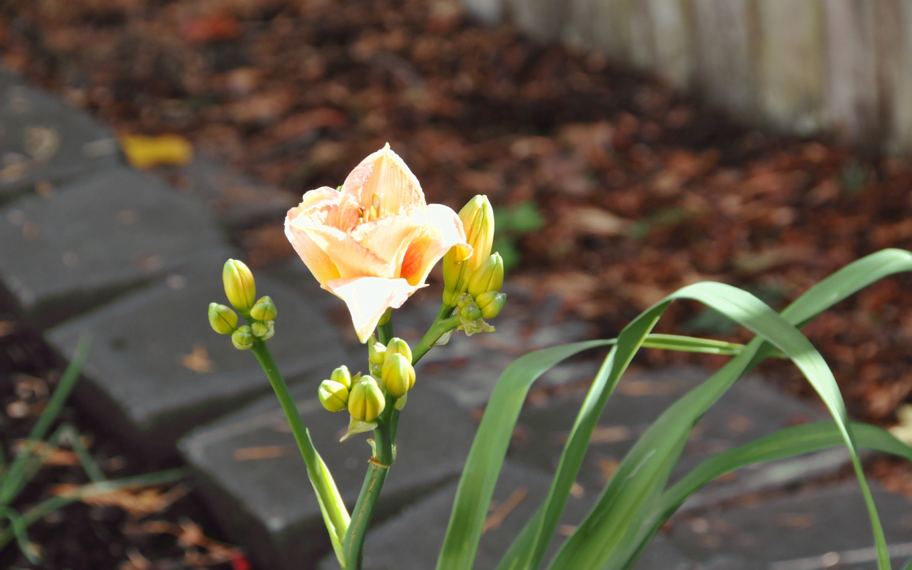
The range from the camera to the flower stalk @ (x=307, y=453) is 71.5 centimetres.
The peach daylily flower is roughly 7.6 centimetres across.
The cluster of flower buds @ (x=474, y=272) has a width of 3.2 centimetres.
